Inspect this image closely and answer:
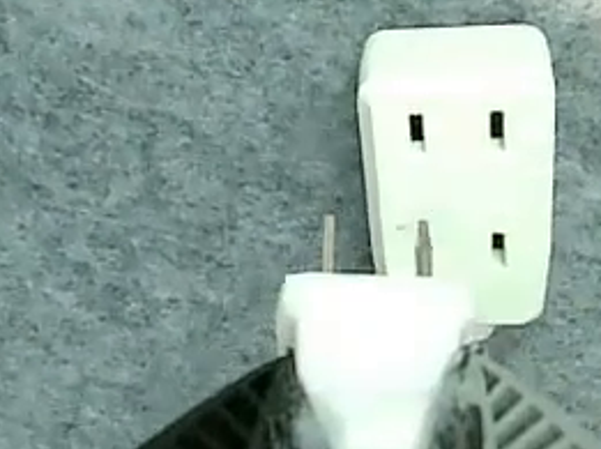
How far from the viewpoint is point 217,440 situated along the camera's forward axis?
118mm

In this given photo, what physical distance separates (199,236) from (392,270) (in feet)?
0.14

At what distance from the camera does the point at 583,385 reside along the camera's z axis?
0.20 metres

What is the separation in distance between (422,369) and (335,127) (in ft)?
0.20

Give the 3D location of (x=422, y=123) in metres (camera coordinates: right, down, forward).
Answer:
(0.018, -0.015, 0.157)

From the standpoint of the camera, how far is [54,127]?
0.616 ft

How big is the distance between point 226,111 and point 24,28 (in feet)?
0.12

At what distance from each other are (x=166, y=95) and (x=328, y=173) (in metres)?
0.03

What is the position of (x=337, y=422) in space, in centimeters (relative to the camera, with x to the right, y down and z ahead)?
(0.5, 2.4, 12.8)

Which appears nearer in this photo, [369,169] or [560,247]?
[369,169]

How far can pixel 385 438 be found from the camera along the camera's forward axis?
0.13 metres

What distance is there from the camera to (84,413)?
0.22 m

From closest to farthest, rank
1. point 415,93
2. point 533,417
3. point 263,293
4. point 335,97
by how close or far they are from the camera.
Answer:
point 533,417, point 415,93, point 335,97, point 263,293

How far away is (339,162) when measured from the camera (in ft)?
0.60

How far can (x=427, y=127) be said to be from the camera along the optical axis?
15.7 centimetres

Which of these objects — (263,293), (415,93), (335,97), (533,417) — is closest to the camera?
(533,417)

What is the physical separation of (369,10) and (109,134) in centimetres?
5.2

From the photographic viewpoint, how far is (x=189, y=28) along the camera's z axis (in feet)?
0.57

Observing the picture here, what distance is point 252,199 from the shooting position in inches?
7.42

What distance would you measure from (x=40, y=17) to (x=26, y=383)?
78mm

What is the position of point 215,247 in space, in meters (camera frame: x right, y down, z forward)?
(-0.016, 0.004, 0.194)

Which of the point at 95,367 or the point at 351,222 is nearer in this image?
the point at 351,222

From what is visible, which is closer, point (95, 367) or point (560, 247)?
point (560, 247)
